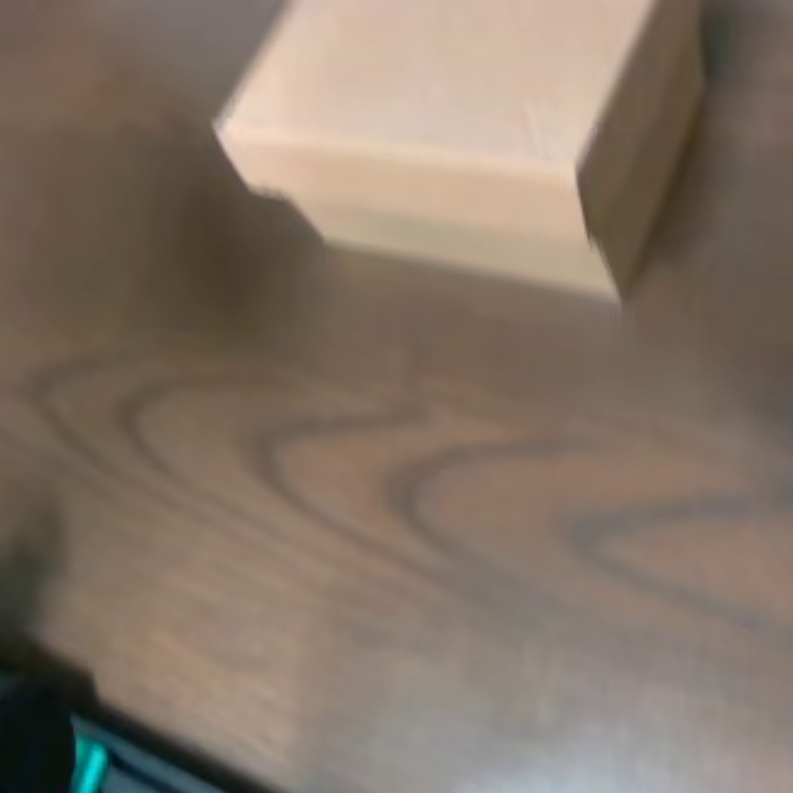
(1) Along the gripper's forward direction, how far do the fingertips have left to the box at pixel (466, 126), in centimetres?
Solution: 29.1 centimetres
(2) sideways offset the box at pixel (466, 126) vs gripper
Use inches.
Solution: 0.5 inches right
